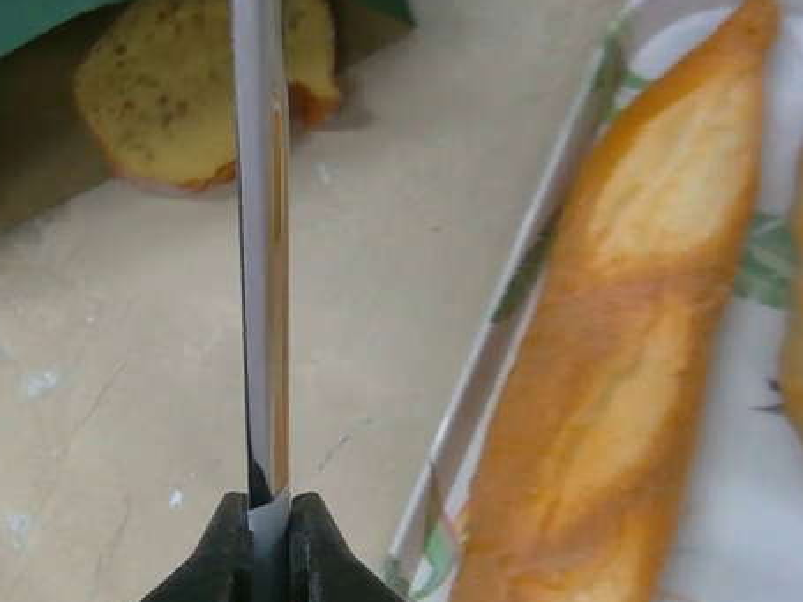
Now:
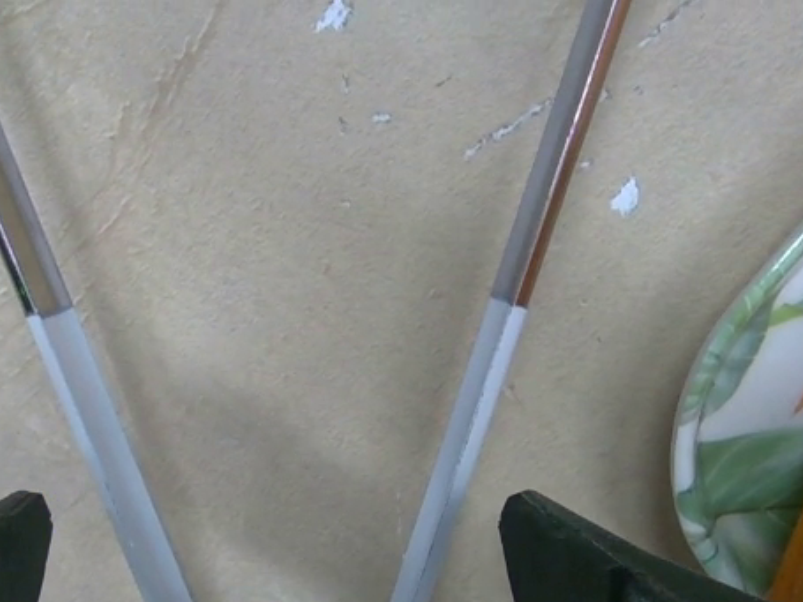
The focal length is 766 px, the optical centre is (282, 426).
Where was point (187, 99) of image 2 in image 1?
[124, 546]
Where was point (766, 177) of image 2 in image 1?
[389, 528]
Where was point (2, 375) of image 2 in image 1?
out of view
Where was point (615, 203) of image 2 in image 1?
hidden
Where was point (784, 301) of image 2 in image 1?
[414, 589]
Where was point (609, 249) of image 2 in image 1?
hidden
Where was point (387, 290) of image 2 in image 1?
out of view
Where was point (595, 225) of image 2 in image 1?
hidden
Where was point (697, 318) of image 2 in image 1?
out of view
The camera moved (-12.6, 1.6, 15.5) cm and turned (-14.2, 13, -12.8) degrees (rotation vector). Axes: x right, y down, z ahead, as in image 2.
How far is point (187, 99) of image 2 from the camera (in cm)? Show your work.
Same point in image 1: (124, 546)
Lens distortion: small
Corrected for the turn = (124, 546) rotated by (14.2, -13, 12.8) degrees = (-72, 296)
Parallax in x = -72 − 187 = -259 px
Pixels from centre = -72 − 282 = -354 px
Depth = (focal length × move right − pixels from centre × move ahead) / parallax = (766 × (-12.6) − (-354) × 15.5) / (-259) = (-9651.6 − (-5487)) / (-259) = -4164.6 / (-259) = 16.1 cm
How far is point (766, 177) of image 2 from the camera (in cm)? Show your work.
Same point in image 1: (389, 528)
Lens distortion: too large to triangulate
Estimated depth ≈ 15.3 cm
